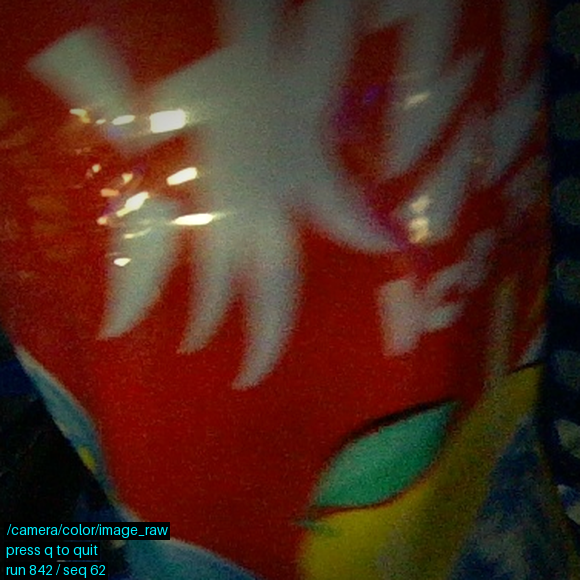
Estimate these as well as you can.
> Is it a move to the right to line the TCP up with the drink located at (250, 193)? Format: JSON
{"result": false}
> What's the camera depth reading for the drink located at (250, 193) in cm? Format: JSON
{"result_cm": 6.3}
